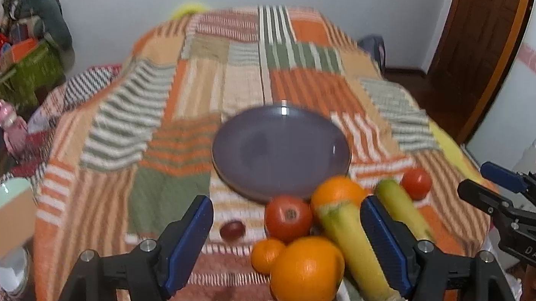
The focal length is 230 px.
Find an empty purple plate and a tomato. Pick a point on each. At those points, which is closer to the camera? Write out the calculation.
Empty purple plate: pixel (281, 148), depth ≈ 33.6 cm
Tomato: pixel (289, 218), depth ≈ 21.3 cm
Depths: 21.3 < 33.6
Answer: tomato
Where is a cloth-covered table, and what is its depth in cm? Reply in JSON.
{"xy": [249, 63], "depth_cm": 52.2}
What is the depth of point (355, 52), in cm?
66.4
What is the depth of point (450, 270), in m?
0.06
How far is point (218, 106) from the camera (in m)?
0.38
